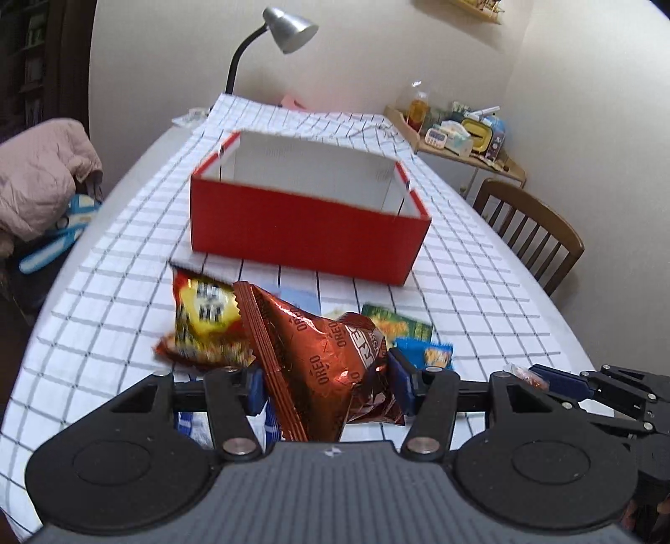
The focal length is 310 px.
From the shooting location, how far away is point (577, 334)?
0.918 meters

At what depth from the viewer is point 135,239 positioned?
1.206ft

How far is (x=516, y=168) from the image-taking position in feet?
3.855

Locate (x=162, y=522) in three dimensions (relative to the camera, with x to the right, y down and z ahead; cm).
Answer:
(-2.8, 4.0, 3.4)

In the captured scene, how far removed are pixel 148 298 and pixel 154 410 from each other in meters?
0.279

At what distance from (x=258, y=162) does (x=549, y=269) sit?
1.084 metres

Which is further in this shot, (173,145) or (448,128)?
(448,128)

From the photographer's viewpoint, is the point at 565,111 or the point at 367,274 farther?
the point at 565,111

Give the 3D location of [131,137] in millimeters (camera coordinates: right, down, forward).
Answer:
(-823, -580, 1003)

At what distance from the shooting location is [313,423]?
0.113 m

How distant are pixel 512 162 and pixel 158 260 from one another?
1442 mm

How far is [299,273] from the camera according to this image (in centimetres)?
39.2

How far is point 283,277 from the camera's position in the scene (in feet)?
1.247

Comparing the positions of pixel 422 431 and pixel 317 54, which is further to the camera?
pixel 317 54

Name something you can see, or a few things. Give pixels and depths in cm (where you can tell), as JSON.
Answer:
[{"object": "green packet", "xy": [398, 327], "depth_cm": 34.0}, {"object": "pink padded coat", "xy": [42, 176]}, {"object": "copper-brown Oreo bag", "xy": [318, 356], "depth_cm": 11.9}, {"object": "blue packet", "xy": [431, 354], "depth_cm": 28.7}, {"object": "red-and-yellow bag", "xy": [201, 327], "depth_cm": 22.8}, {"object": "open red box", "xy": [310, 226], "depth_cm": 34.8}]

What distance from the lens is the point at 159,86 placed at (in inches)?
35.59

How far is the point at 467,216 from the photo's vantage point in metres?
0.670

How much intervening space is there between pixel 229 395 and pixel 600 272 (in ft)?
4.108
